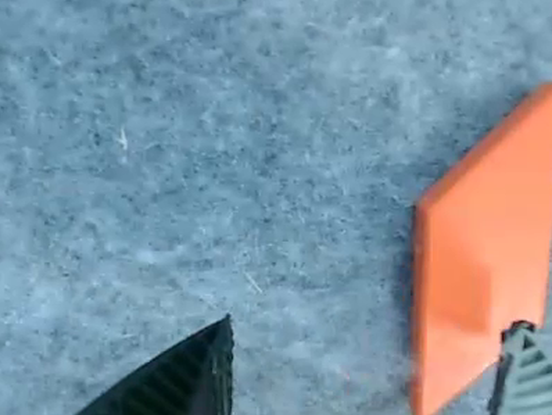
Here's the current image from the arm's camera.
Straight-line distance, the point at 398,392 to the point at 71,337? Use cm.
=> 7.7 cm.
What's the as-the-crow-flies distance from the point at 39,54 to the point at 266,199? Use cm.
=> 5.4 cm.
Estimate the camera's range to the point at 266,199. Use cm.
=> 13.3 cm.
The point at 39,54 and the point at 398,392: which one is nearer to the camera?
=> The point at 39,54.
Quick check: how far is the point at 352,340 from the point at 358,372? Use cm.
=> 0.8 cm.
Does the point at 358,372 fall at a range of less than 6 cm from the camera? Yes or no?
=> No.
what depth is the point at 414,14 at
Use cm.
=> 12.5 cm.
